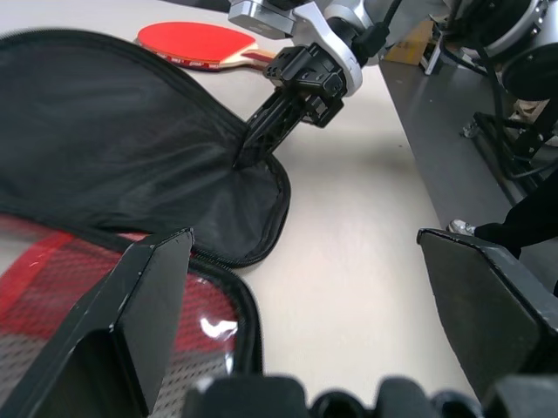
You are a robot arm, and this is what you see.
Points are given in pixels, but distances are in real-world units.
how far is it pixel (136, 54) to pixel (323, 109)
Roughly 0.184 m.
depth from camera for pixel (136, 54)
About 0.310 m from the camera.
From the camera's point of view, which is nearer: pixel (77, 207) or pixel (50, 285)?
Pixel (50, 285) is closest.
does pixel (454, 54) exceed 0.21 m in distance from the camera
Yes
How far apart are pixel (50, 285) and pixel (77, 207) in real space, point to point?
My estimate is 0.060 m.
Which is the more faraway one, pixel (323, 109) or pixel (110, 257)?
The farther one is pixel (323, 109).
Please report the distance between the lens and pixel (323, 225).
0.257 m or so.
